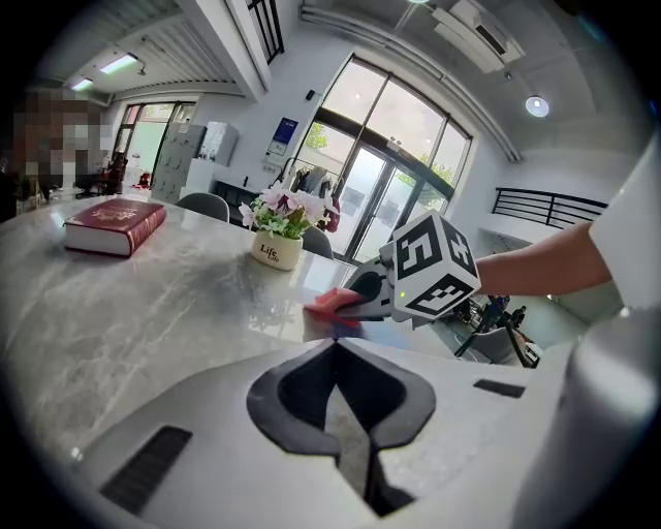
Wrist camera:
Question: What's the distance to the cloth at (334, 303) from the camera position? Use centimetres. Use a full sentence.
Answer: The cloth at (334, 303) appears at a camera distance of 22cm.

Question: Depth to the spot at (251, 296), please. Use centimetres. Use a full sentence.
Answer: The range from the camera to the spot at (251, 296) is 24cm.

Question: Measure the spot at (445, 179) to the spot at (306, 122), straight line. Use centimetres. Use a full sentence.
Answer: Going straight from the spot at (445, 179) to the spot at (306, 122) covers 335cm.

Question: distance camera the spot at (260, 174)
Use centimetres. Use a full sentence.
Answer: The camera is separated from the spot at (260, 174) by 245cm.

